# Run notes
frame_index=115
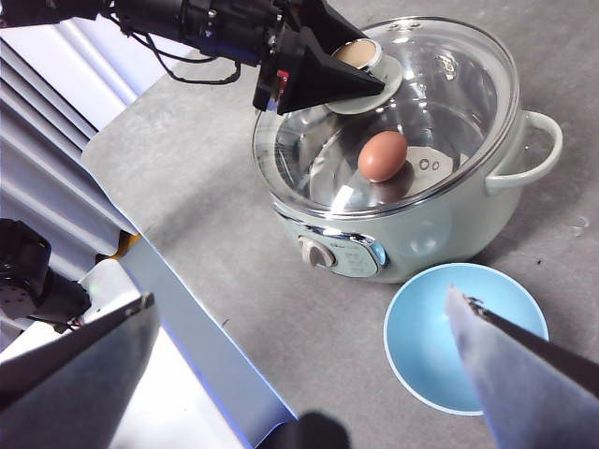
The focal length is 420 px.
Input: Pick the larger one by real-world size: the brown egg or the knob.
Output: the brown egg
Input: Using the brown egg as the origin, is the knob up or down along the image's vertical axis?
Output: down
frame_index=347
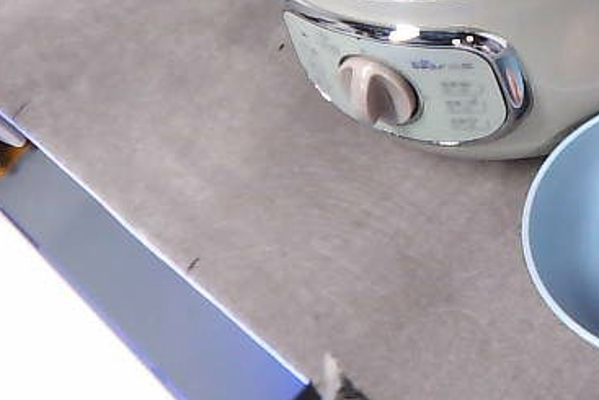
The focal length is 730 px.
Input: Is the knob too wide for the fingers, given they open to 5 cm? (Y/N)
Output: N
